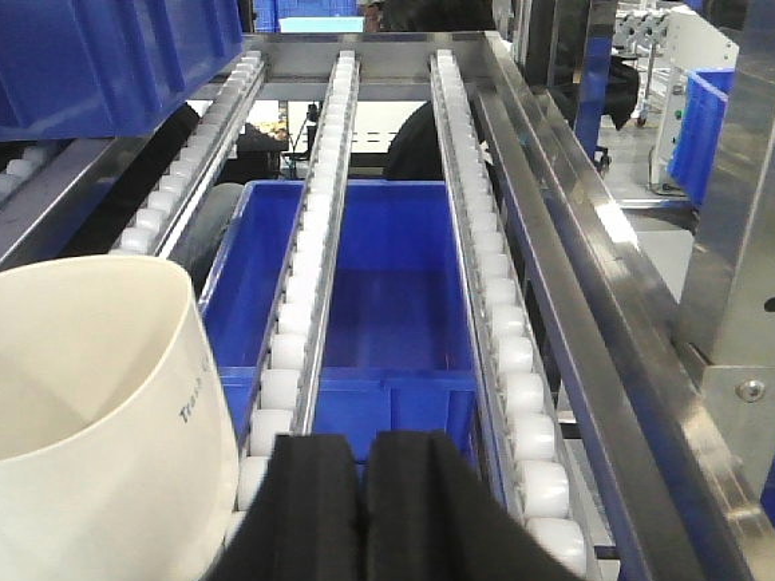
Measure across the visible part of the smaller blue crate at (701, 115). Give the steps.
Actual size ≈ 17.1 cm
Edge pixels: (684, 189), (712, 69)
Apparent size = √((712 - 684)² + (189 - 69)²) = 123 px
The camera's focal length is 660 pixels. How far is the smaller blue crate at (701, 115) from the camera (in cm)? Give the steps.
Depth = focal length · actual size / apparent size = 660 · 17.1 / 123 = 91.8 cm
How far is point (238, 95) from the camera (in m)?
0.846
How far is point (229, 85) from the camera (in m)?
0.876
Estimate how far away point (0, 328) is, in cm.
32.0
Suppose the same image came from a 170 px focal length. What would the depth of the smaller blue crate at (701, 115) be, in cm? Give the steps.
Depth = focal length · actual size / apparent size = 170 · 17.1 / 123 = 23.6 cm
